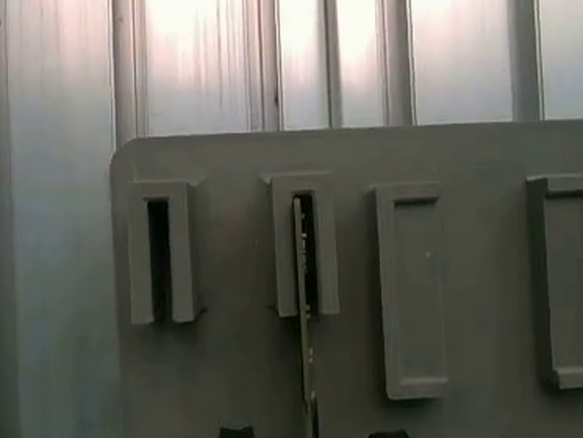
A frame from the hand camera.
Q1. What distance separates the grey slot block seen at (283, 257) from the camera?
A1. The grey slot block seen at (283, 257) sits about 15.7cm away.

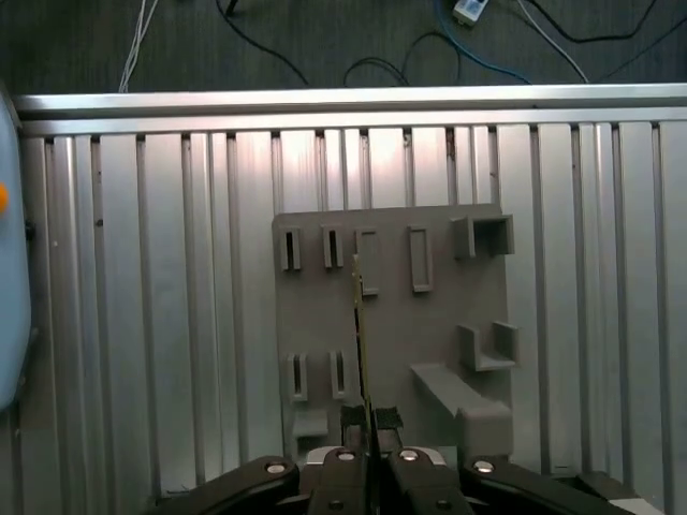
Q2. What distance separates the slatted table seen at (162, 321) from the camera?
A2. The slatted table seen at (162, 321) sits about 37.5cm away.

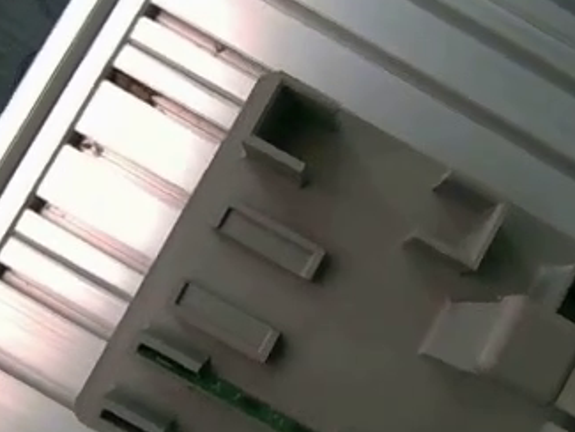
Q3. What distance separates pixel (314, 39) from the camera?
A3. Pixel (314, 39) sits about 38.1cm away.

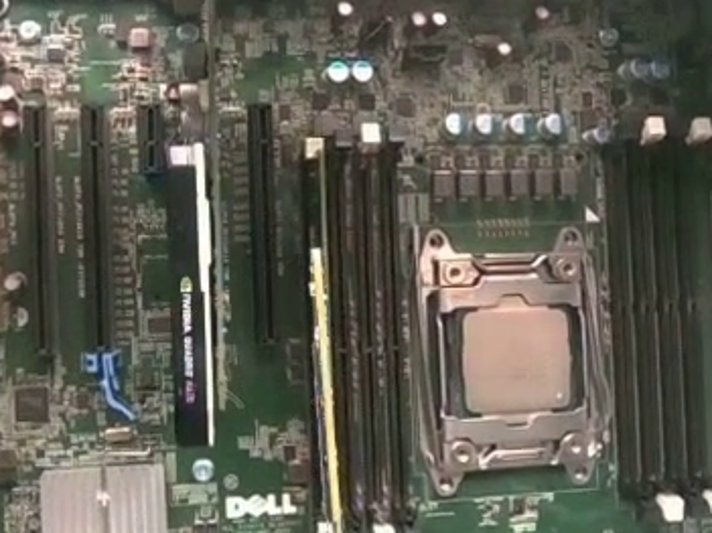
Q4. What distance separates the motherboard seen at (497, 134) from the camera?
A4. The motherboard seen at (497, 134) sits about 32.5cm away.

